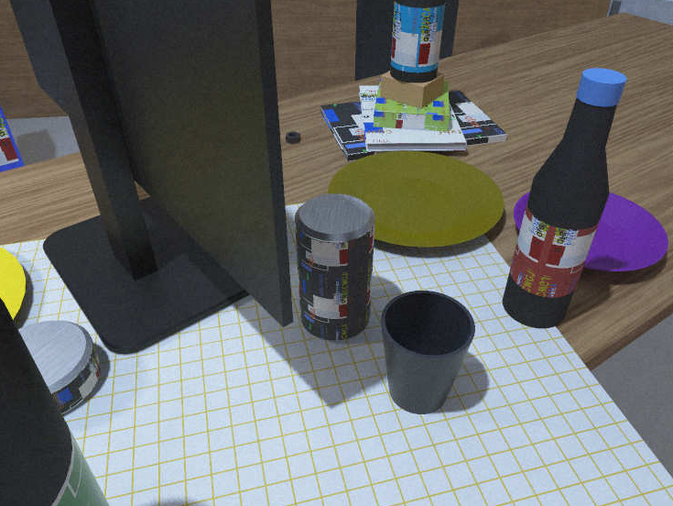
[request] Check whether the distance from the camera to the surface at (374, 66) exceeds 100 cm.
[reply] yes
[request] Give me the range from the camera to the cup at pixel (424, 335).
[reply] around 45.9 cm
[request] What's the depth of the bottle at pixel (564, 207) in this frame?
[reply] around 43.4 cm
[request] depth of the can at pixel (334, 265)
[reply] around 44.3 cm
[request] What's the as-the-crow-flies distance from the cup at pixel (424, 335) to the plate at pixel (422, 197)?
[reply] around 26.5 cm
